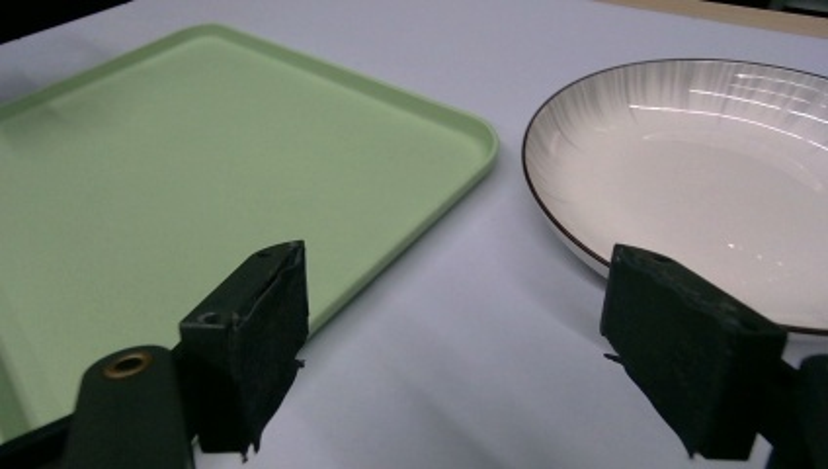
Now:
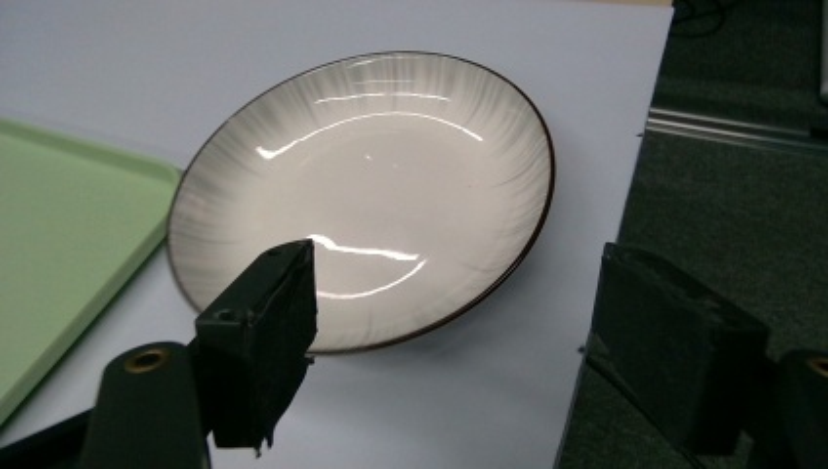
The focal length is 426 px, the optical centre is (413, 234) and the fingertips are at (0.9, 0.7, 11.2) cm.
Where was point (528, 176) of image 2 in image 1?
out of view
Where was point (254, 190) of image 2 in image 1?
[575, 162]
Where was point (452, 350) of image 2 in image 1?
out of view
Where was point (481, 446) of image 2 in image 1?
out of view
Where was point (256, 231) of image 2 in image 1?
[576, 199]
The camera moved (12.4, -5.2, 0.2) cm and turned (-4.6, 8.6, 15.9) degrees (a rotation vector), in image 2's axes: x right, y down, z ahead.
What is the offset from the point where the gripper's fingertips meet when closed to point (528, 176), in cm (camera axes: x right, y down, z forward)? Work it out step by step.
Same point in image 1: out of view, so can't triangulate
Depth ≈ 19.2 cm
Right of the camera = (x - centre x) · depth / focal length = (528 - 413) · 19.2 / 426 = 5.2 cm
Down from the camera = (y - centre y) · depth / focal length = (176 - 234) · 19.2 / 426 = -2.6 cm
Offset = (right, down, depth) - fingertips = (5.2, -2.6, 19.2) - (0.9, 0.7, 11.2) = (4.3, -3.3, 8.0) cm
Would closing now pinch that exact spot? no
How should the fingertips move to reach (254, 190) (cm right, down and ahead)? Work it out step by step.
Same point in image 1: (575, 162)
Lens distortion: small
Corrected for the turn = (575, 162) rotated by (4.6, -8.6, -15.9) degrees = (479, 98)
Disparity in x = 479 - 254 = 225 px
Pixels from centre = 479 - 413 = 66 px
Depth = (focal length · move right - pixels from centre · move ahead) / disparity = (426 · 12.4 - 66 · 0.2) / 225 = (5282.4 - 13.2) / 225 = 5269.2 / 225 = 23.4 cm
Right of the camera = (x - centre x) · depth / focal length = (254 - 413) · 23.4 / 426 = -8.7 cm
Down from the camera = (y - centre y) · depth / focal length = (190 - 234) · 23.4 / 426 = -2.4 cm
Offset = (right, down, depth) - fingertips = (-8.7, -2.4, 23.4) - (0.9, 0.7, 11.2) = (-9.6, -3.1, 12.2) cm
Would closing now pinch that exact spot? no
